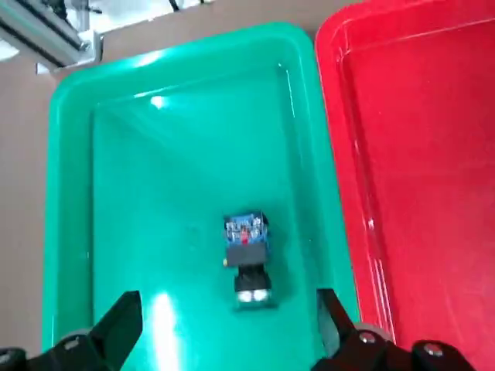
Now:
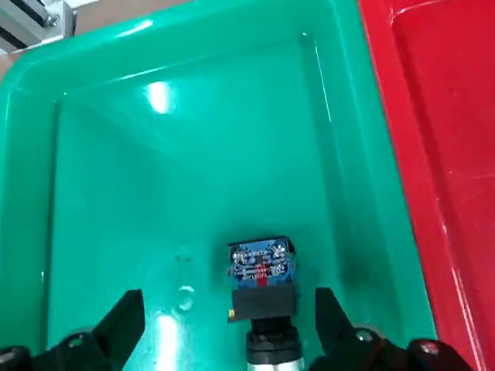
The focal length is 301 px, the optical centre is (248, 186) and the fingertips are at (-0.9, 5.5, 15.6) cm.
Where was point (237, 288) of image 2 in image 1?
[228, 246]
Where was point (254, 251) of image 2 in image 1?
[240, 221]
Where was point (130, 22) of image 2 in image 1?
[148, 54]
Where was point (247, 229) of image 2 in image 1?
[236, 204]
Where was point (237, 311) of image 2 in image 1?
[229, 261]
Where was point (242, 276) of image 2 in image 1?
[232, 238]
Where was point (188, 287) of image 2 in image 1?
[196, 246]
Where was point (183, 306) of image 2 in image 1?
[193, 258]
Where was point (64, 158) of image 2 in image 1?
[99, 155]
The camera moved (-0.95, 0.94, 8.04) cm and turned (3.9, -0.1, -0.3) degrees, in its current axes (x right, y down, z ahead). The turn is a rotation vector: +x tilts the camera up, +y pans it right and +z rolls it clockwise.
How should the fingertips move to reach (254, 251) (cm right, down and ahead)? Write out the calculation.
In image 1: (240, 221)
Lens distortion: small
Corrected for the turn = (240, 221) rotated by (-3.9, 0.1, 0.3) degrees = (240, 242)
Shift in x = 240 - 254 = -14 px
Pixels from centre = 240 - 248 = -8 px
Depth = (focal length × move right - pixels from centre × move ahead) / shift = (301 × (-0.95) - (-8) × 8.04) / (-14) = (-285.95 - (-64.32)) / (-14) = -221.63 / (-14) = 15.8 cm
Right of the camera = (x - centre x) × depth / focal length = (254 - 248) × 15.8 / 301 = 0.3 cm
Down from the camera = (y - centre y) × depth / focal length = (251 - 186) × 15.8 / 301 = 3.4 cm
Offset = (right, down, depth) - fingertips = (0.3, 3.4, 15.8) - (-0.9, 5.5, 15.6) = (1.2, -2.1, 0.2) cm
Is that point where the fingertips would close? no
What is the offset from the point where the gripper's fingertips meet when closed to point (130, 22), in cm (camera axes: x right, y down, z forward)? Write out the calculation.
In image 1: (148, 54)
Lens distortion: small
Corrected for the turn = (148, 54) rotated by (-3.9, 0.1, 0.3) degrees = (152, 77)
Shift in y = 77 - 22 = 55 px
Pixels from centre = 77 - 186 = -109 px
Depth = (focal length × move down - pixels from centre × move ahead) / shift = (301 × 0.94 - (-109) × 8.04) / 55 = (282.94 - (-876.36)) / 55 = 1159.3 / 55 = 21.1 cm
Right of the camera ≈ -8.4 cm
Down from the camera ≈ -11.7 cm
Offset = (right, down, depth) - fingertips = (-8.4, -11.7, 21.1) - (-0.9, 5.5, 15.6) = (-7.5, -17.2, 5.5) cm
Is that point where the fingertips would close? no
